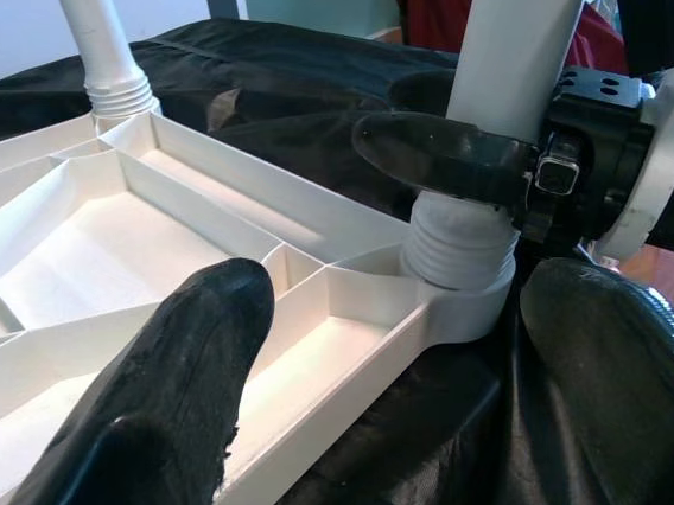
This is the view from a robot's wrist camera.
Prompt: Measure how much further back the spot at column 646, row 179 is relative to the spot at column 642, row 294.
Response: 2.9 inches.

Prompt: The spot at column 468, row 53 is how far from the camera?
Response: 6.5 inches.

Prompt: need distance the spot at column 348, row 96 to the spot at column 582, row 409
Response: 14.8 inches.

